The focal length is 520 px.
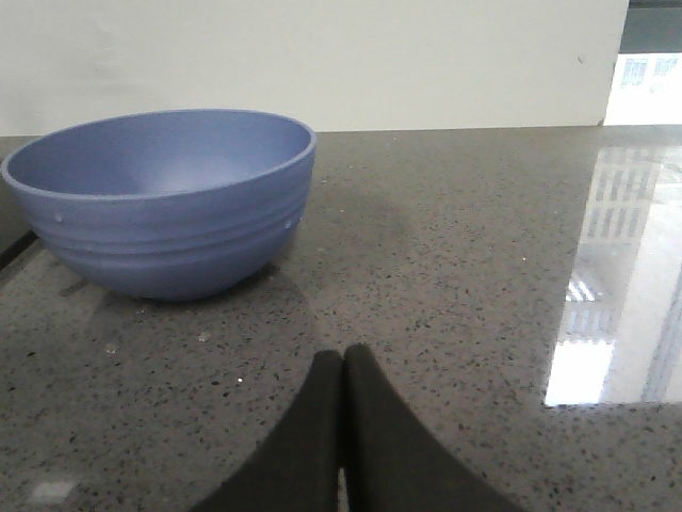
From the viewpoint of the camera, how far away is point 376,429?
3.16 inches

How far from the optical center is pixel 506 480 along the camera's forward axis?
0.17 meters

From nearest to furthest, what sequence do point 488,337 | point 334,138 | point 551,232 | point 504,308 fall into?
1. point 488,337
2. point 504,308
3. point 551,232
4. point 334,138

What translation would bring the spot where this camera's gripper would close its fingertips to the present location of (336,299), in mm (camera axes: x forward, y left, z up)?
(152, 5, 4)

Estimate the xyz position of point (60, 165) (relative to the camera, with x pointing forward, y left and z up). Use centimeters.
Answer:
(28.7, 15.6, 4.3)

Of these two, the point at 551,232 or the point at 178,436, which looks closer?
the point at 178,436

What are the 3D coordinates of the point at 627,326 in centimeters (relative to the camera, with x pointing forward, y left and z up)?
(24.7, -13.3, -3.8)

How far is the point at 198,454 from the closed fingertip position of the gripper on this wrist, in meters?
0.09

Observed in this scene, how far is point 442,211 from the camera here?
36.9 centimetres

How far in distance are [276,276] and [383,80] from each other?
0.33 meters

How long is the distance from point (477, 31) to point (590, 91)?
0.14 metres

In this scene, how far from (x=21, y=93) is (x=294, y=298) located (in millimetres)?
448

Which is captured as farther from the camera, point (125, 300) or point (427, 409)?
point (125, 300)

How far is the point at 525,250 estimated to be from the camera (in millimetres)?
316

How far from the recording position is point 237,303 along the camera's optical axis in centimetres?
26.8

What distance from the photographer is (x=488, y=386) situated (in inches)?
8.35

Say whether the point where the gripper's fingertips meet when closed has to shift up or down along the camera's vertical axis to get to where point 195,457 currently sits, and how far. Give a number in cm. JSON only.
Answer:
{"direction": "down", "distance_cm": 4.2}

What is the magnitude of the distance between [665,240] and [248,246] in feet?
0.85

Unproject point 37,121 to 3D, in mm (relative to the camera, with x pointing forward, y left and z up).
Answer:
(556, 324, 131)

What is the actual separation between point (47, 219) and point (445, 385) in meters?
0.17

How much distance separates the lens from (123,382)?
0.713 ft

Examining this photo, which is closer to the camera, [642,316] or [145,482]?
[145,482]

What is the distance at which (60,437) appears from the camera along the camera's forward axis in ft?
0.63

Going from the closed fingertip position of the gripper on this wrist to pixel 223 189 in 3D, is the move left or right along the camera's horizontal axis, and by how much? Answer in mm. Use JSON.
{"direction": "left", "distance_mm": 50}

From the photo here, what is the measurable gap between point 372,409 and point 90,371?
180 millimetres

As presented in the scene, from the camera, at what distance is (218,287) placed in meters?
0.25

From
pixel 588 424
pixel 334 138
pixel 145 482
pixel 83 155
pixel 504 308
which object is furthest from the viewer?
pixel 334 138
